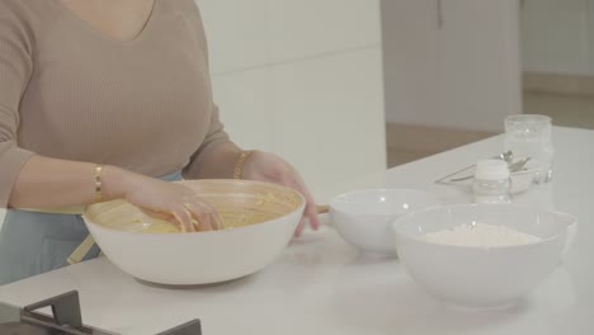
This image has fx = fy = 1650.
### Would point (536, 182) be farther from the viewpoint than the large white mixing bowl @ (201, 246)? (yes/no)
yes

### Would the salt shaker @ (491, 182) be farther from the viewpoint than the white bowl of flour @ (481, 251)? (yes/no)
yes

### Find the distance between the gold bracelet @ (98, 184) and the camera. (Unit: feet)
8.3

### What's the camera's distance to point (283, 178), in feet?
9.1

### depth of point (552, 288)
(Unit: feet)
7.8

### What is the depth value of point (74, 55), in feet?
8.9

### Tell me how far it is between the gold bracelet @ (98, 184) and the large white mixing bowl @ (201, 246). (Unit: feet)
0.8

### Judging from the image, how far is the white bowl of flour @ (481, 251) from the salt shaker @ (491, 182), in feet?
1.6

